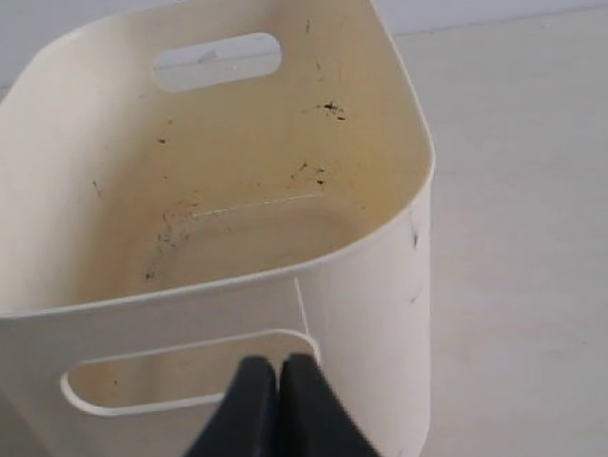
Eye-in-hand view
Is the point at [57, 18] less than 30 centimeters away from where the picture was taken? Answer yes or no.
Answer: No.
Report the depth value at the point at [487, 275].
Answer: Approx. 36.7 centimeters.
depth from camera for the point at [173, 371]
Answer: Approx. 34.7 centimeters.
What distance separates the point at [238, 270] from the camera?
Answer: Approx. 40.1 centimeters.
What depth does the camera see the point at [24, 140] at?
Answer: Approx. 31.8 centimeters.
